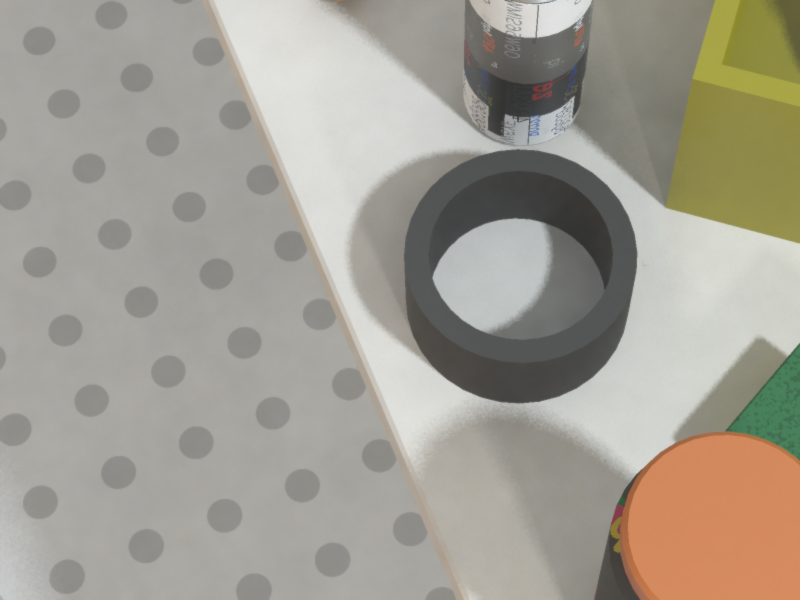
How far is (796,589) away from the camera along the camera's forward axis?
2.628 feet

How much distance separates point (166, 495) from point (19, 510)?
0.339 feet

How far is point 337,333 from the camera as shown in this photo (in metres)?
1.688

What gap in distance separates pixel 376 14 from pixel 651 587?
36.1cm

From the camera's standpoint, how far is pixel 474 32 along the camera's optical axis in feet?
3.163

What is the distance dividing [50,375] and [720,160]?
816 millimetres

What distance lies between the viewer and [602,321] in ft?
3.125

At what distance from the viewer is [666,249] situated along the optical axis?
101.7cm

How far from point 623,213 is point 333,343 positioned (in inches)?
28.80

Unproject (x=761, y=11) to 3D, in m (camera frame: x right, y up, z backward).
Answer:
(0.164, 0.130, -1.058)

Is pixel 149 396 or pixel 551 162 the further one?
pixel 149 396

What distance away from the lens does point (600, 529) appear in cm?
96.9

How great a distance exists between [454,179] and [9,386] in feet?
2.526

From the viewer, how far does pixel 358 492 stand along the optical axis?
1.642 metres

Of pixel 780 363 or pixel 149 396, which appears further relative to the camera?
pixel 149 396

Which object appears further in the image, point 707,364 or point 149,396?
point 149,396

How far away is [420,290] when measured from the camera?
0.959 m

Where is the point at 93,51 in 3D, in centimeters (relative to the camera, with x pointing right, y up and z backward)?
(-23.3, 18.9, -178.1)

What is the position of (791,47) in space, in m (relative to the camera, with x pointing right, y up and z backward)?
(0.176, 0.113, -1.050)

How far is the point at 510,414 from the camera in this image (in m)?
0.989

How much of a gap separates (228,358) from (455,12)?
2.164 feet
